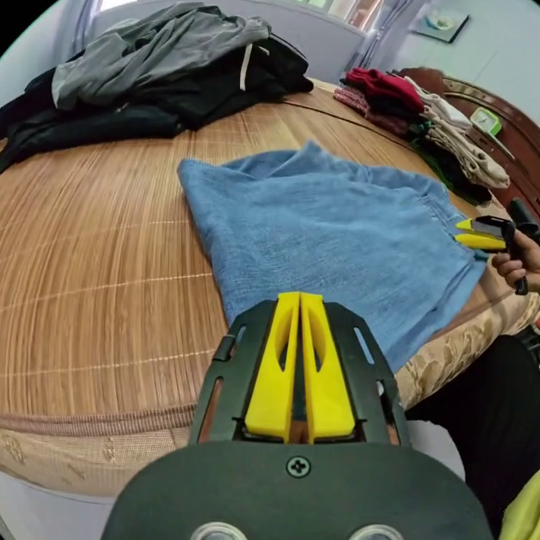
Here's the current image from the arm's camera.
> how far away is pixel x=365, y=113 from the camera in this shot
No need to be exact.
117 centimetres
> Which is further off, pixel x=295, y=137 or pixel x=138, y=226?
pixel x=295, y=137
> delta depth pixel x=197, y=228 vs pixel x=170, y=418? No need to be exact.
13 centimetres
> how far between pixel x=138, y=226 and pixel x=318, y=130
No need to be exact.
77 centimetres
> what is distance between pixel x=295, y=137 and pixel x=197, y=228
No need to be exact.
55 centimetres
